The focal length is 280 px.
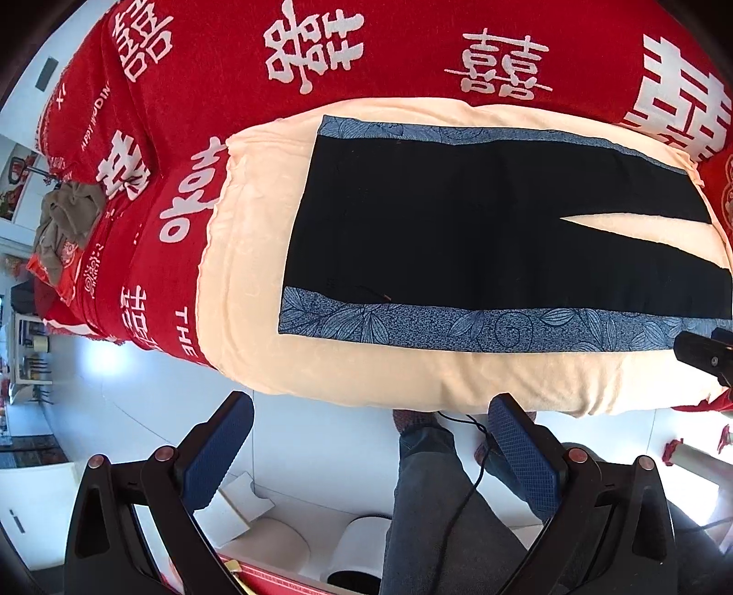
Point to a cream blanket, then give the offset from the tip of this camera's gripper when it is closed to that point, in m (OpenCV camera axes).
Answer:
(367, 371), offset (-0.003, 0.045, 0.243)

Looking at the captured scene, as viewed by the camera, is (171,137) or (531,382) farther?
(171,137)

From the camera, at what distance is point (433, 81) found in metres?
0.373

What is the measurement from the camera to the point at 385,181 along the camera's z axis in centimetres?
37.7

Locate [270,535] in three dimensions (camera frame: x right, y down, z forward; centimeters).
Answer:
(-34.7, 78.4, 71.8)

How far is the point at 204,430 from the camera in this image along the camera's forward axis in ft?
0.264

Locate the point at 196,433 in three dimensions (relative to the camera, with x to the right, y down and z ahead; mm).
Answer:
(-60, 42, 78)

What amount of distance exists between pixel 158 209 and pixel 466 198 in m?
0.708

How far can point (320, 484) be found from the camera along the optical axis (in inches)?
32.24

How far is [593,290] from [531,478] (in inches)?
12.51

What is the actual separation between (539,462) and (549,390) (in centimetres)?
32.0

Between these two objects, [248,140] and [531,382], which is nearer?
[531,382]

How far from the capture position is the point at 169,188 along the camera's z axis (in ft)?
1.819

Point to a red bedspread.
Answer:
(229, 55)

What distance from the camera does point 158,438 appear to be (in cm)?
102.7

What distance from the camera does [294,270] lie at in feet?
1.155

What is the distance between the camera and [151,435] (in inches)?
41.02

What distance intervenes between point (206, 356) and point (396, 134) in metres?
0.502

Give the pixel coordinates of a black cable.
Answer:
(480, 474)

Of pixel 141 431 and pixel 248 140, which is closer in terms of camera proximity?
pixel 248 140
